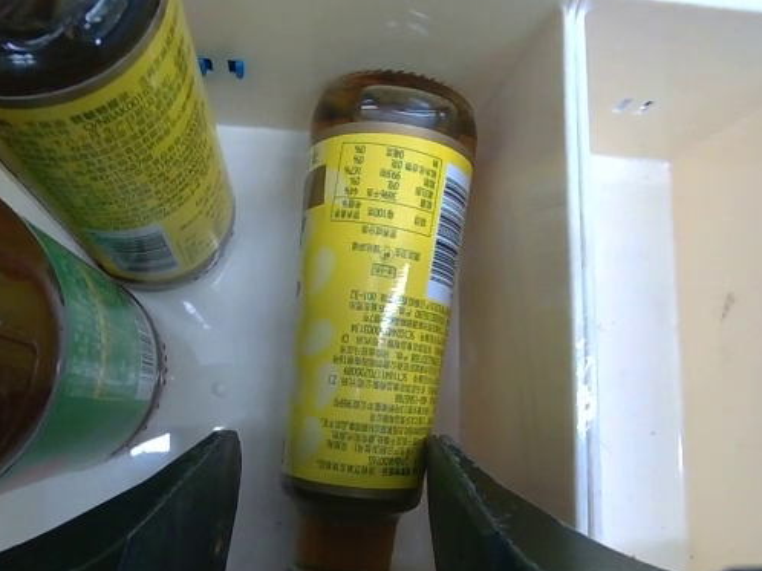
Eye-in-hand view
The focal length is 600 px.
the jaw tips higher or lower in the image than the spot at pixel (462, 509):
higher
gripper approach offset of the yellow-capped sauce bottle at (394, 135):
4.3 cm
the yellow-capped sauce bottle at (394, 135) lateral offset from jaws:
right 1.5 cm
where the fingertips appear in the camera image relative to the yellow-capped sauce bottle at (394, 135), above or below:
below
